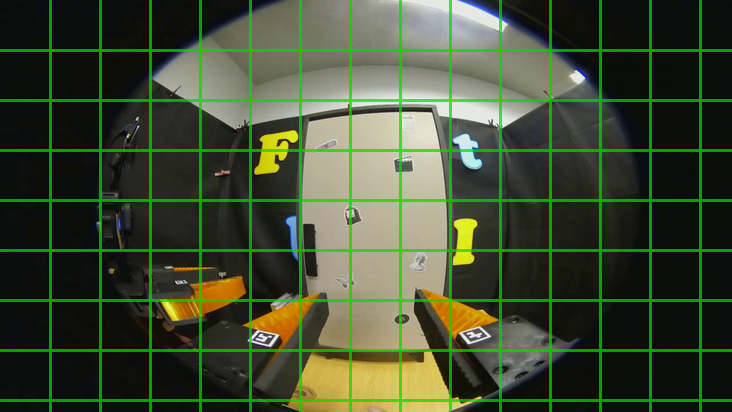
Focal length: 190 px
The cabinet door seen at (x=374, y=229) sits 16 inches from the camera.
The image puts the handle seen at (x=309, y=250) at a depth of 16 inches.
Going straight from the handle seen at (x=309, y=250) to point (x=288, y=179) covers 26 inches.
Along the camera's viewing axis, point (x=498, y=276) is 33 inches out.
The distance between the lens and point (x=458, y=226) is 34 inches.
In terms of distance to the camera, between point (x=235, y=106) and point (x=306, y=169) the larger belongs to point (x=235, y=106).
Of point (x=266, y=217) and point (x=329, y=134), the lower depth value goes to point (x=329, y=134).
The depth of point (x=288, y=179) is 36 inches.
